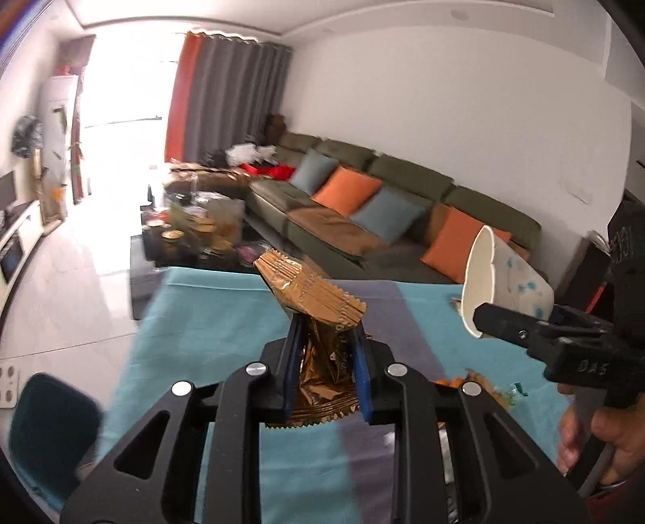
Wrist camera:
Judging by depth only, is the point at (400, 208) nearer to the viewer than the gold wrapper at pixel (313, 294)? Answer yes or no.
No
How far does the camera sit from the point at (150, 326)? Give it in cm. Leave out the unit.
23.5
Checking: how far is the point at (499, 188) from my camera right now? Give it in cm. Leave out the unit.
137.6
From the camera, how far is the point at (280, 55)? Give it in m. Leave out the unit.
2.758
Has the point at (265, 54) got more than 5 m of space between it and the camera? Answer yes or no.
No
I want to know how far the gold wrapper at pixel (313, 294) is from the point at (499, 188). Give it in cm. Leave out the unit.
183.3
